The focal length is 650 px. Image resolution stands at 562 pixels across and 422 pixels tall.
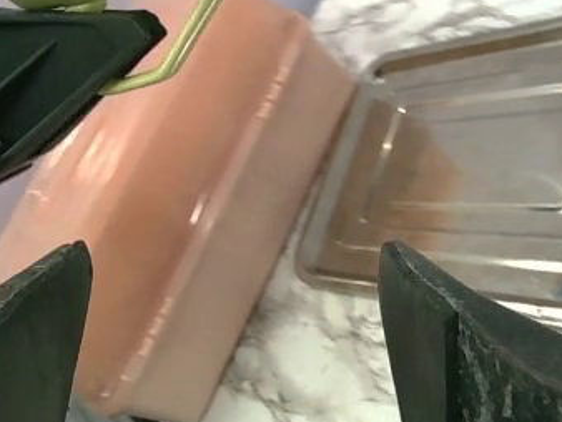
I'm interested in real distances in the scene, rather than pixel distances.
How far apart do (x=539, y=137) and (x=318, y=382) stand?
0.27m

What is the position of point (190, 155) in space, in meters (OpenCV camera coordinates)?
(-0.082, -0.051, 0.587)

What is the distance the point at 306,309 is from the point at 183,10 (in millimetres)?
301

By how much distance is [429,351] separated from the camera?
0.349ft

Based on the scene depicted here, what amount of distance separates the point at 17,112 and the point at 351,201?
1.400 ft

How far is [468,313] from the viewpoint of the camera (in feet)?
0.33

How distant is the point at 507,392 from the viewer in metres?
0.07

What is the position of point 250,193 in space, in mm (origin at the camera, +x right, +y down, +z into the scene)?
(-30, -17, 619)

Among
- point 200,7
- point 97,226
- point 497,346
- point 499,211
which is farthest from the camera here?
point 97,226

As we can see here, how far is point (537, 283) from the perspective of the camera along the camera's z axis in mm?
463

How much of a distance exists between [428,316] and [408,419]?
2.8 cm

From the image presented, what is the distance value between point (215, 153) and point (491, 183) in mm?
242

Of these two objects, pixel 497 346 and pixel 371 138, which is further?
pixel 371 138

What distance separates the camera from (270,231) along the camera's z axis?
658 mm

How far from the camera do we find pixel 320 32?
82.7cm

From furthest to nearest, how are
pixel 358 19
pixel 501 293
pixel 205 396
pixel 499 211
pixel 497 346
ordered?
pixel 358 19
pixel 205 396
pixel 499 211
pixel 501 293
pixel 497 346

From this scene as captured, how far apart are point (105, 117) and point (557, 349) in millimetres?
577

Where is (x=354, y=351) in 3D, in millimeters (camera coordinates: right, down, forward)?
(61, 117, 555)

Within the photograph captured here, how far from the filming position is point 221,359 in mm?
654

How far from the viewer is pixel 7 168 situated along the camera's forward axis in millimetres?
246

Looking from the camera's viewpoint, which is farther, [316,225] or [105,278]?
[316,225]

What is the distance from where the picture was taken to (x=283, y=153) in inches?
25.19
